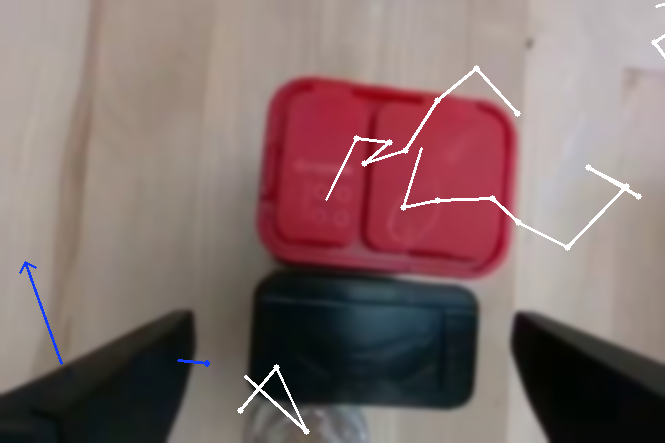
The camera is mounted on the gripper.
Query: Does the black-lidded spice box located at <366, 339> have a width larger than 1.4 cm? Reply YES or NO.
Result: YES
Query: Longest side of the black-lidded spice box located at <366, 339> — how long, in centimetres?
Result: 5.6
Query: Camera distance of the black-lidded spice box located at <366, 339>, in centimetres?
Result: 11.0
